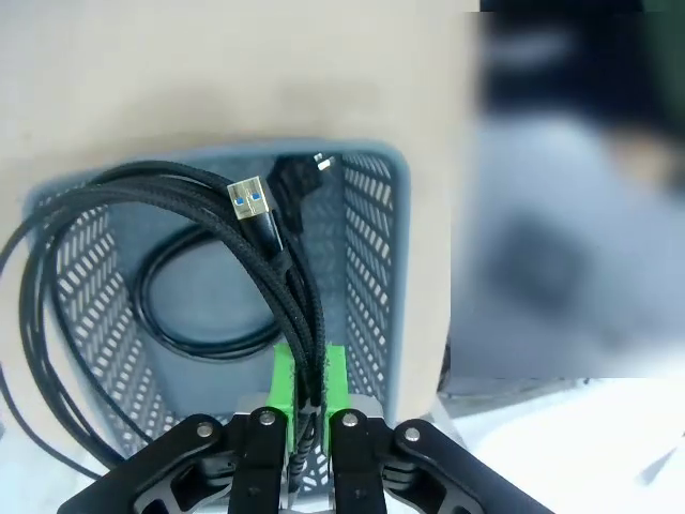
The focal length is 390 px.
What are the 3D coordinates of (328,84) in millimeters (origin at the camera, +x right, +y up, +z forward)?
(-12, 146, 292)

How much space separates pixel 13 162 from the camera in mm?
250

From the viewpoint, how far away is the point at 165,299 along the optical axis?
33.1cm

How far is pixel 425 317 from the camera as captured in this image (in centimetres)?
40.4

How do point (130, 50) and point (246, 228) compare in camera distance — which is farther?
point (130, 50)

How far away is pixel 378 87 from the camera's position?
0.988ft

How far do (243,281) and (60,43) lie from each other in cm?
27.4

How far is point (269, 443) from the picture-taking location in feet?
0.30

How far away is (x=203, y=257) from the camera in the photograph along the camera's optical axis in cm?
32.4

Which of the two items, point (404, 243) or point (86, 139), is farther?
point (86, 139)

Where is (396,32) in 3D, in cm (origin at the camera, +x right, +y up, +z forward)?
(4.5, 19.4, 28.4)

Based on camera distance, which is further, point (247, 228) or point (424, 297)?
point (424, 297)

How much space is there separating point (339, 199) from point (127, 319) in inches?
8.51

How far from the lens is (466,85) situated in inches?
12.35

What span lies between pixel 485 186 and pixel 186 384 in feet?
1.20

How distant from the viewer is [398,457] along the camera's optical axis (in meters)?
0.09

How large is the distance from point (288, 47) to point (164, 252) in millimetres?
197
